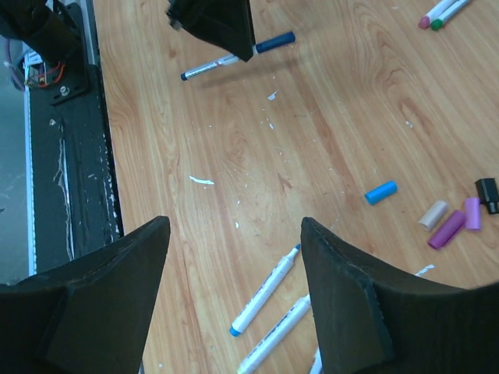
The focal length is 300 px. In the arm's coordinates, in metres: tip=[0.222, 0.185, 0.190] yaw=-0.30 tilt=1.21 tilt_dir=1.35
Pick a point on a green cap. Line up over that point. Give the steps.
Green cap: at (437, 23)
Going straight down, the gripper lands at: (277, 260)
Gap right in the picture: about 0.198 m
Gap up in the picture: about 0.263 m
Picture right, in the arm's axes = (cos(yaw), sin(yaw)) = (cos(-0.30), sin(-0.30)) = (0.955, -0.296)
Picture up, in the arm's axes = (-sin(yaw), cos(yaw)) = (0.296, 0.955)
Move = gap right * picture right + gap up * picture up = 0.198 * (0.955, -0.296) + 0.263 * (0.296, 0.955) = (0.267, 0.193) m
Target = tip + move = (0.222, 0.185) + (0.267, 0.193) = (0.489, 0.378) m
Distance to move = sqrt(0.267^2 + 0.193^2) = 0.329 m
Lined up to begin with (within 0.02 m)? 0.329 >= 0.02, so no
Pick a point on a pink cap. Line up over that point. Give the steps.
Pink cap: at (472, 202)
Going straight down, the gripper lands at: (277, 260)
Gap right in the picture: about 0.187 m
Gap up in the picture: about 0.047 m
Picture right, in the arm's axes = (cos(yaw), sin(yaw)) = (cos(-0.30), sin(-0.30)) = (0.955, -0.296)
Picture up, in the arm's axes = (-sin(yaw), cos(yaw)) = (0.296, 0.955)
Move = gap right * picture right + gap up * picture up = 0.187 * (0.955, -0.296) + 0.047 * (0.296, 0.955) = (0.192, -0.010) m
Target = tip + move = (0.222, 0.185) + (0.192, -0.010) = (0.414, 0.175) m
Distance to move = sqrt(0.192^2 + (-0.010)^2) = 0.192 m
Lined up to begin with (within 0.02 m)? 0.192 >= 0.02, so no
